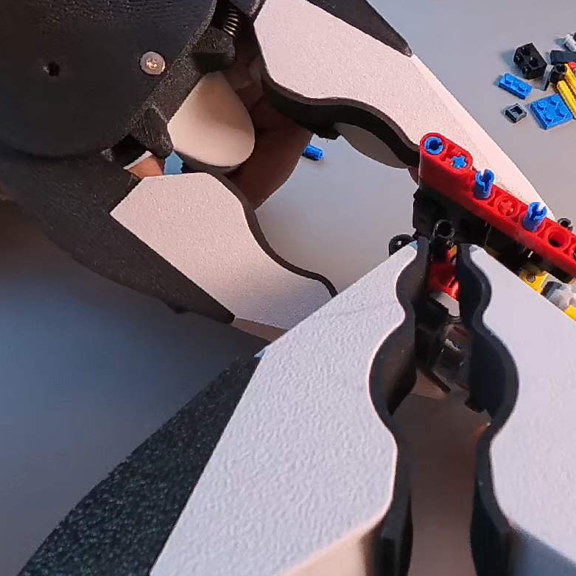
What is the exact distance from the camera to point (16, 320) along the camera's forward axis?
10.93 inches

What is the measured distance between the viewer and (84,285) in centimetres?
28.0

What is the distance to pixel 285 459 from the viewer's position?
0.080 m

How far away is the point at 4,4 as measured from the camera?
0.169 m
